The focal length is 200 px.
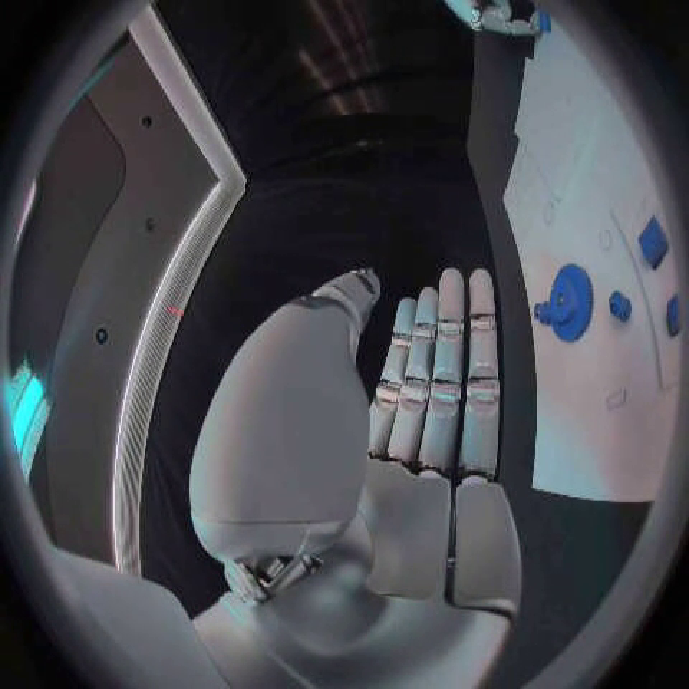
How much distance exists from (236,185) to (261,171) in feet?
0.84

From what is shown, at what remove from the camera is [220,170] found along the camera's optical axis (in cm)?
117.7

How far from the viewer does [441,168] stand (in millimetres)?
803

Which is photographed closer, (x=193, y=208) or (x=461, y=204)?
(x=461, y=204)

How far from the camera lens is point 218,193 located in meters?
1.22

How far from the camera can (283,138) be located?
1.04 m

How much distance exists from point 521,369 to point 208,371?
47.38 inches

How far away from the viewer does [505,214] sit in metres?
0.27

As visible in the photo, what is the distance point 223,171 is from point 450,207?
1722 millimetres

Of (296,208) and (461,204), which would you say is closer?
(461,204)

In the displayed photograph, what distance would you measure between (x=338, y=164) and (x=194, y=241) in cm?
115.3

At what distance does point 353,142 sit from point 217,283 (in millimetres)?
1125

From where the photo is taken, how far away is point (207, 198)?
1.18 meters

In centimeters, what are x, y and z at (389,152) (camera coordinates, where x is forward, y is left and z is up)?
(94.1, -25.4, 92.8)

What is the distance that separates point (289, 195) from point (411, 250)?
857 mm

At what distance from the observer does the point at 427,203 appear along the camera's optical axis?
77.1cm

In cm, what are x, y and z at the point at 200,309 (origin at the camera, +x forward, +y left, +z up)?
(104.9, 96.2, 18.7)

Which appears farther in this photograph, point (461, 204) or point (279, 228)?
point (279, 228)

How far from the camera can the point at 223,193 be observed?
4.074ft

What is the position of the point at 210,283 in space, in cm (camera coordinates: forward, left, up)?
(109.0, 92.0, 33.0)

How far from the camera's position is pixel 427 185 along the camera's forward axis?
2.617 feet
